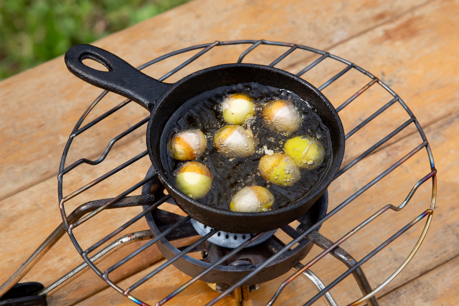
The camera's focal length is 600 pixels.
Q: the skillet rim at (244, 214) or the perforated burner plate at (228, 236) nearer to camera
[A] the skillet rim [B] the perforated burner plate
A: A
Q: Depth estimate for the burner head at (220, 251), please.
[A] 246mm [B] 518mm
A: B
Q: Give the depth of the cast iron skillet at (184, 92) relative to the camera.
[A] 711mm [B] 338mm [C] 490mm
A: C
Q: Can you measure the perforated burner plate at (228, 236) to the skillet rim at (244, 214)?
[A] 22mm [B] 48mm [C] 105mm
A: C
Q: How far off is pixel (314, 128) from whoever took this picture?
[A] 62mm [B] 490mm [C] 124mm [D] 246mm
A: B
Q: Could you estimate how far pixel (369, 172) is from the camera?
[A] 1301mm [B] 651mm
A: B
